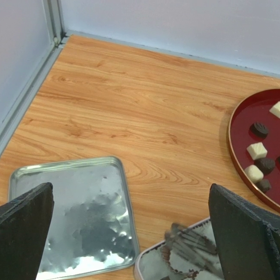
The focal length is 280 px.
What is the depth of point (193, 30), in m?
0.627
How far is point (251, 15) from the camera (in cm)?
57.2
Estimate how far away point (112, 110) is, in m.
0.559
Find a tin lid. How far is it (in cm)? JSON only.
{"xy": [72, 219], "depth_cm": 43.1}
